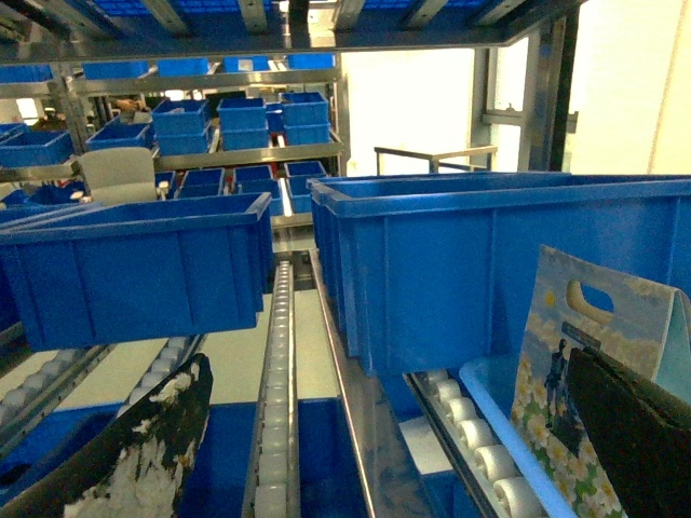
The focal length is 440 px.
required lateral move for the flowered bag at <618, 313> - right
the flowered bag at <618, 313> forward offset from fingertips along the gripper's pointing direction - 118 mm
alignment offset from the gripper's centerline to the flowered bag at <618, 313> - right 137 mm, down 74 mm
